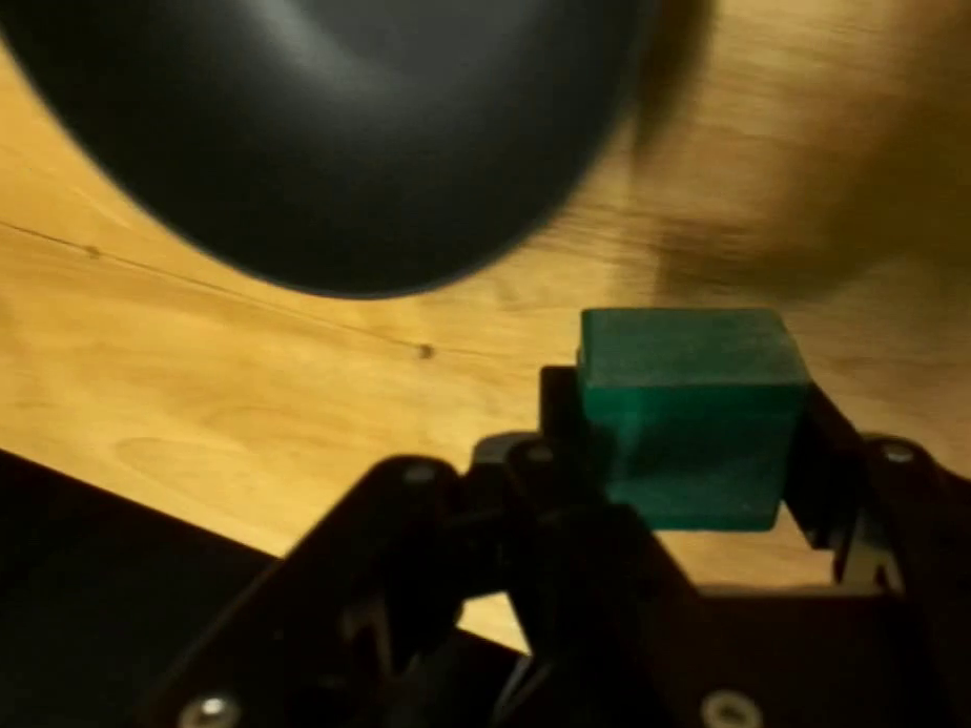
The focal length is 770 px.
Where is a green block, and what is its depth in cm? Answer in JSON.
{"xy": [691, 374], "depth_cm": 14.1}
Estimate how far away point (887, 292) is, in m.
0.223
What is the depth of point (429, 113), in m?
0.232
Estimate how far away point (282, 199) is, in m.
0.233
